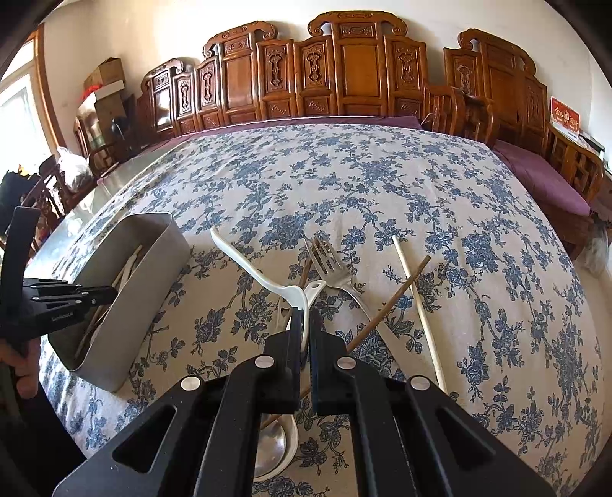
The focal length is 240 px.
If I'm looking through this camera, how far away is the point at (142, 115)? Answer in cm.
about 134.0 centimetres
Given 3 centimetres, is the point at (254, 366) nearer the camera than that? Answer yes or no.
no
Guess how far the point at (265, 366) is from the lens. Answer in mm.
about 76 millimetres
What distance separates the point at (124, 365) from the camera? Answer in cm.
about 15.7 centimetres
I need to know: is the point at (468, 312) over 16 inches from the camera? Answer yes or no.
no
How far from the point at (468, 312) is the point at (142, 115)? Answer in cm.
about 226.6 centimetres
